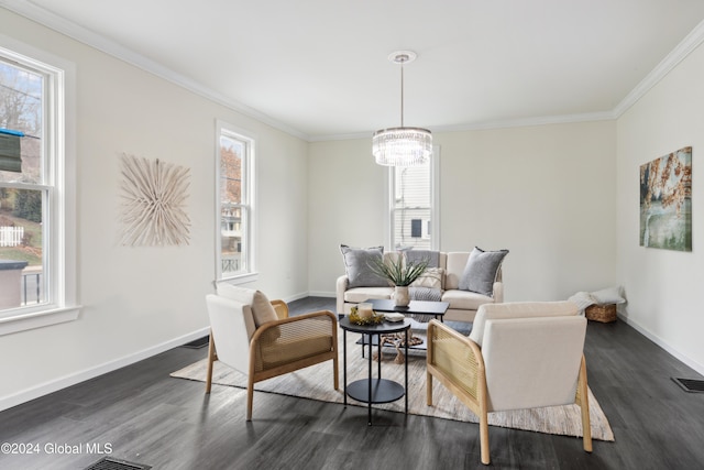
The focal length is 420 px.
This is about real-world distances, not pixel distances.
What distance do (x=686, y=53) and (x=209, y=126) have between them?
4.60 metres

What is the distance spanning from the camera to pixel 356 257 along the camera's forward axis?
5.24 meters

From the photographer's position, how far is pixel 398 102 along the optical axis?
515 cm

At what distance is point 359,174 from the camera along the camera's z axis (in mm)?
6863

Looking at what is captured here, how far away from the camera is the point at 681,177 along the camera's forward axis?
369 centimetres

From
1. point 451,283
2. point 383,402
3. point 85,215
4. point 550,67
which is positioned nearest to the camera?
point 383,402

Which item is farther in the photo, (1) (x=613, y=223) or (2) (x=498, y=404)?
(1) (x=613, y=223)

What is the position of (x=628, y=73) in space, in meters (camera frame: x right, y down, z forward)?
(2.78, -1.62, 4.19)

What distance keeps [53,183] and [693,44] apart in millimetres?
5135

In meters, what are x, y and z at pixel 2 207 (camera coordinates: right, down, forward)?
(-2.36, -0.19, 2.82)

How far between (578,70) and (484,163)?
7.08ft

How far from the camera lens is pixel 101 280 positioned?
3.43 meters

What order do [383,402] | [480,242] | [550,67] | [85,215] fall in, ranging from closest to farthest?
[383,402], [85,215], [550,67], [480,242]

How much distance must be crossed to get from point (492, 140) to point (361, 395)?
4.58 m

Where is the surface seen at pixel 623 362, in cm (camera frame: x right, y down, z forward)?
(239, 112, 367)

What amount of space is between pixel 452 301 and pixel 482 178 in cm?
242

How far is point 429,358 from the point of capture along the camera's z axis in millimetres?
2770

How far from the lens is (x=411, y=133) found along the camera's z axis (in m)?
3.82

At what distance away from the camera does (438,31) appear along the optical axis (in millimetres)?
3277

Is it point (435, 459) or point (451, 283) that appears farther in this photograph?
point (451, 283)

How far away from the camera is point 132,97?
371 centimetres

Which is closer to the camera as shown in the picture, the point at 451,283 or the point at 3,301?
the point at 3,301

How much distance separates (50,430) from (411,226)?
203 inches
